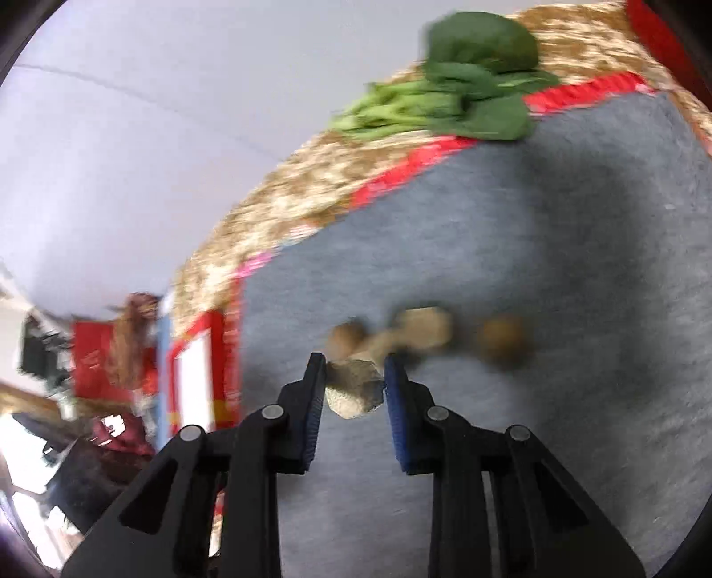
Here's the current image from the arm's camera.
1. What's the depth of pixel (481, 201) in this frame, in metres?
0.133
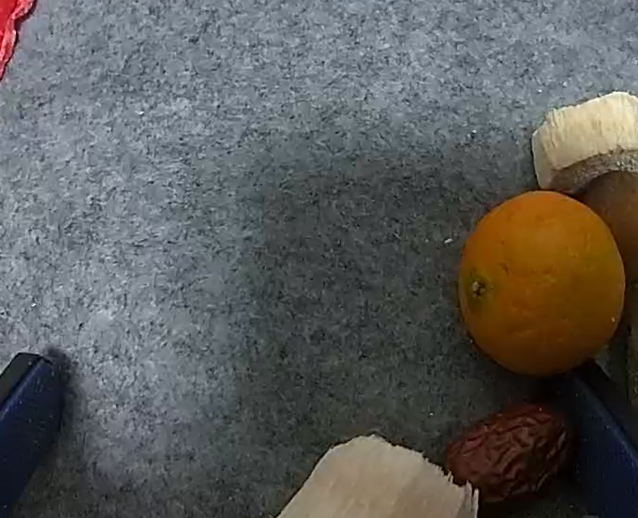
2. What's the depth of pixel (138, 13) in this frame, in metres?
0.136
